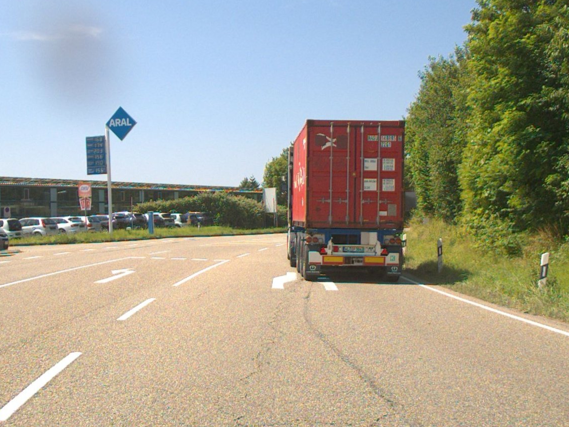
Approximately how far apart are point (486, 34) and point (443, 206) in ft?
60.4

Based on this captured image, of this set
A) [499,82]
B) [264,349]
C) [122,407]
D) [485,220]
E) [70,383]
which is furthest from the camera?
[485,220]

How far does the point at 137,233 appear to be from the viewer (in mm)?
52434

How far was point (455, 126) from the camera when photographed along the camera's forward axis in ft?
120

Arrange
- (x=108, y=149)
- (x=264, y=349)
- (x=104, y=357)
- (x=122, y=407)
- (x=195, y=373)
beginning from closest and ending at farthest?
(x=122, y=407) → (x=195, y=373) → (x=104, y=357) → (x=264, y=349) → (x=108, y=149)

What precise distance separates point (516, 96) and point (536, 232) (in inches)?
168

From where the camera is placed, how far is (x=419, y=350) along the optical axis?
32.1 feet

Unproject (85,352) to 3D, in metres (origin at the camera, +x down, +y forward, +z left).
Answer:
(1.51, 9.10, 2.28)

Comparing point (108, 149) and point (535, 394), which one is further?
point (108, 149)

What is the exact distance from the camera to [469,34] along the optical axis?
77.5 ft

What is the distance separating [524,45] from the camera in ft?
73.9

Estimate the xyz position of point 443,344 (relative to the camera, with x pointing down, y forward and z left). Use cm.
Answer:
(157, 1040, -200)

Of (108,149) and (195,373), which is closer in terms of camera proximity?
(195,373)

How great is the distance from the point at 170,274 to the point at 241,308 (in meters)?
7.98

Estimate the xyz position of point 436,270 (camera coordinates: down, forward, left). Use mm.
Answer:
(1564, 23529, -4314)

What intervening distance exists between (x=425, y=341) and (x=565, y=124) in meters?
13.8

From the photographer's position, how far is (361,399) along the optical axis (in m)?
7.00

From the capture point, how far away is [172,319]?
40.2 ft

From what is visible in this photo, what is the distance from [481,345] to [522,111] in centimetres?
1405

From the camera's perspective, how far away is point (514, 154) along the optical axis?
24.0m

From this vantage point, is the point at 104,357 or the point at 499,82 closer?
the point at 104,357

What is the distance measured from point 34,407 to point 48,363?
200 centimetres

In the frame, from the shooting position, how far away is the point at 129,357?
8721 mm
